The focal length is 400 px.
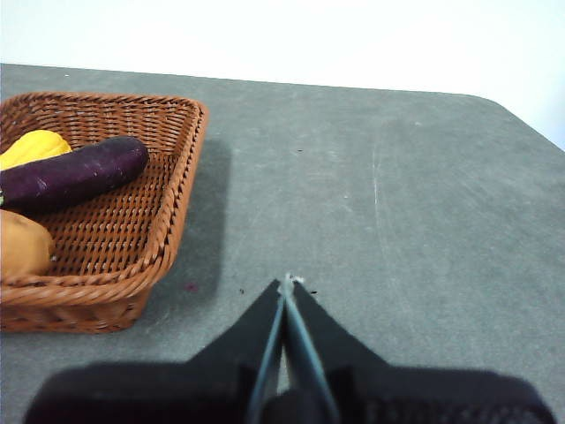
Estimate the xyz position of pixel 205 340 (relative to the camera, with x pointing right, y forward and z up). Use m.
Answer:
(-0.054, 0.254, -0.083)

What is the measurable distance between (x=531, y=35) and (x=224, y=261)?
2.253 ft

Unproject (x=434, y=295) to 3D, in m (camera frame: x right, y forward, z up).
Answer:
(0.111, 0.305, -0.065)

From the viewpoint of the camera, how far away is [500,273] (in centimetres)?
33.3

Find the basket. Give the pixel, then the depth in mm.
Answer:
(98, 203), 340 mm

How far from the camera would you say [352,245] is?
13.70 inches

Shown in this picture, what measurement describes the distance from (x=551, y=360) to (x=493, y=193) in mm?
220

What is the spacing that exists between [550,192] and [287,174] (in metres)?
0.300

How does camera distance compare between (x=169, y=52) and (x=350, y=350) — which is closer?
(x=350, y=350)

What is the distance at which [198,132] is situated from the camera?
0.368 meters

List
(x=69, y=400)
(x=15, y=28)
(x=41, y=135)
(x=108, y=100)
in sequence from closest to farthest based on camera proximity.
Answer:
(x=69, y=400)
(x=41, y=135)
(x=108, y=100)
(x=15, y=28)

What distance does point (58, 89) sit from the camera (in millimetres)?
593

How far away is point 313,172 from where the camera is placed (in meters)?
0.452

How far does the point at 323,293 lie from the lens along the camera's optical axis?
0.297 m

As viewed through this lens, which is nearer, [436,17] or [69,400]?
[69,400]

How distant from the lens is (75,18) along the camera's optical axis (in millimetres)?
642

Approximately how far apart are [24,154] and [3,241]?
11.7cm

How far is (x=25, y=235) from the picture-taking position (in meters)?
0.239
